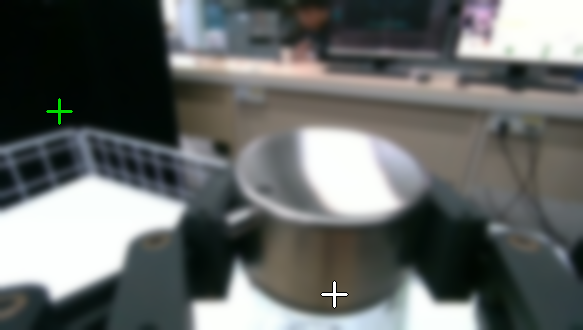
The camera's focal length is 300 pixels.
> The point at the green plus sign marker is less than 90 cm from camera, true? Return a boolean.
False
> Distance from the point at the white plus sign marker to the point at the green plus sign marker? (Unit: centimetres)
The distance separating the point at the green plus sign marker and the point at the white plus sign marker is roughly 160.1 cm.
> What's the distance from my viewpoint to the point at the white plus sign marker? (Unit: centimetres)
The image puts the point at the white plus sign marker at a depth of 6.2 cm.
